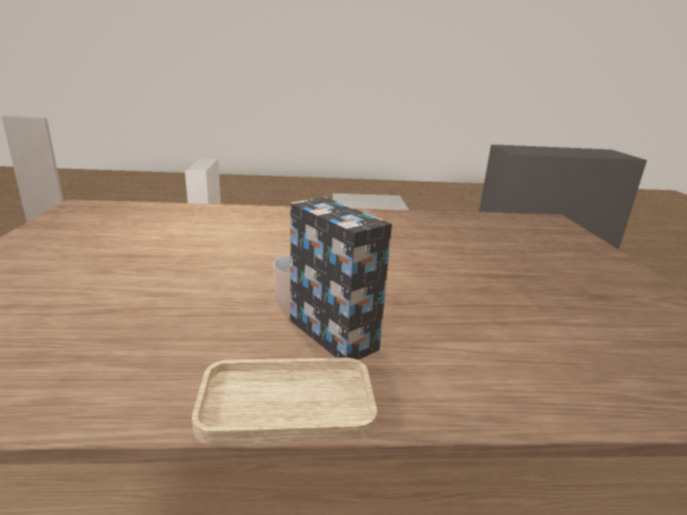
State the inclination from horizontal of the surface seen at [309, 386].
0 degrees
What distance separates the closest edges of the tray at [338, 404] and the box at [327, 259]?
10 millimetres
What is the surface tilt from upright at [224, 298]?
90 degrees
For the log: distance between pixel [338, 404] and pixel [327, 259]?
236 millimetres
